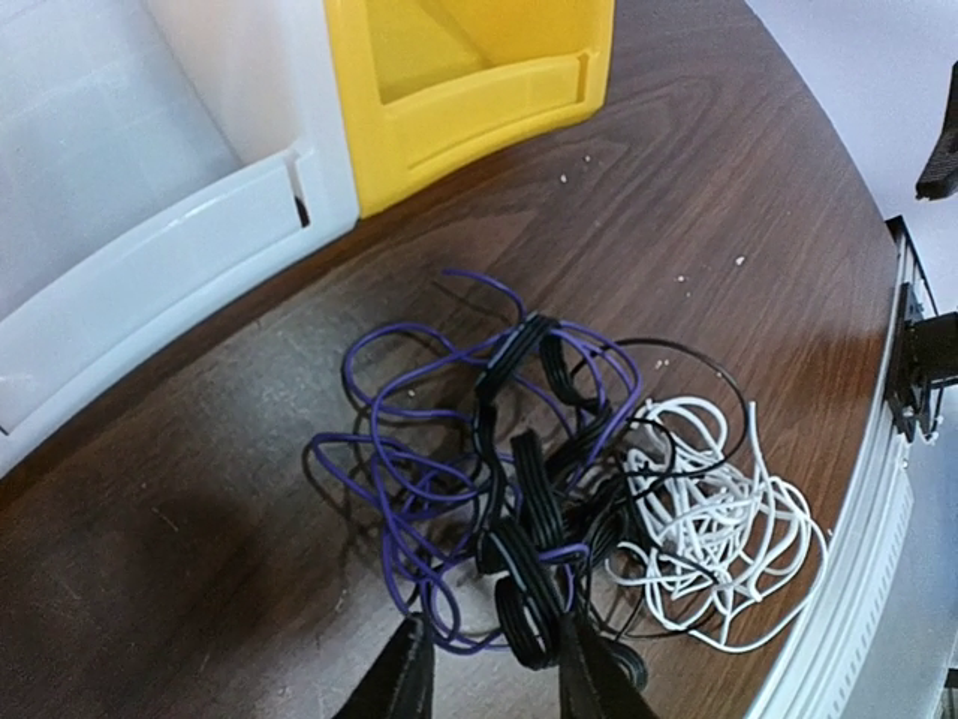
Is the left half of the image free of the part of the white plastic bin at (174, 156)? -> No.
If a curtain were drawn across the photo starting from the left edge, would the white plastic bin at (174, 156) be hidden before the centre is? -> Yes.
